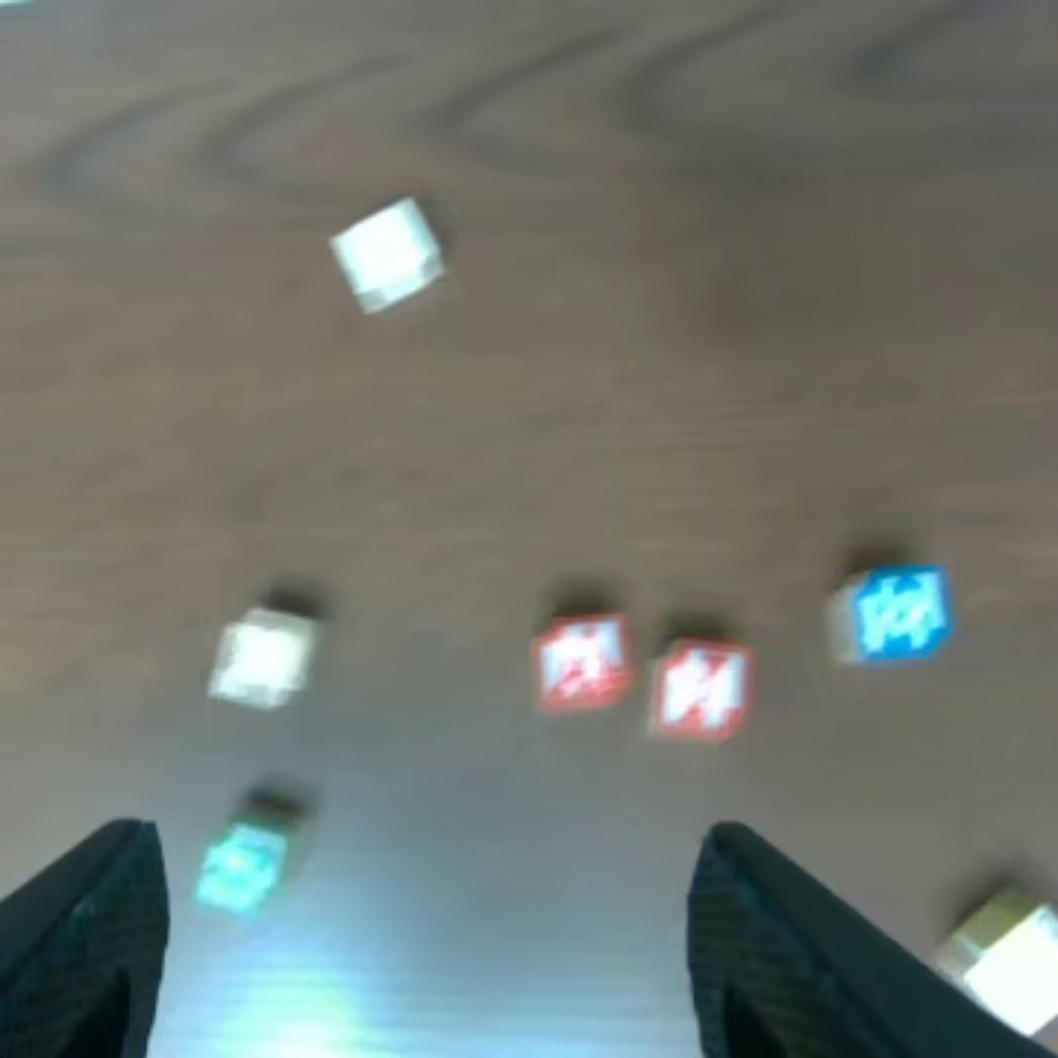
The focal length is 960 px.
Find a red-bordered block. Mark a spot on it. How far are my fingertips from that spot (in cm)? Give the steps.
Where the fingertips would meet: at (409, 868), depth ≈ 9.5 cm
Red-bordered block: at (583, 665), depth ≈ 39.0 cm
Ahead = object depth - fingertip depth = 39.0 - 9.5 = 29.5 cm
Right of the fingertips ≈ 6.8 cm
Down from the fingertips ≈ 2.1 cm
Total distance = sqrt(ahead^2 + right^2 + down^2) = sqrt(29.5^2 + 6.8^2 + 2.1^2) = 30.3 cm
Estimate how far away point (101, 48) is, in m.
0.489
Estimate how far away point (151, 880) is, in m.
0.094
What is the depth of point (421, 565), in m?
0.434
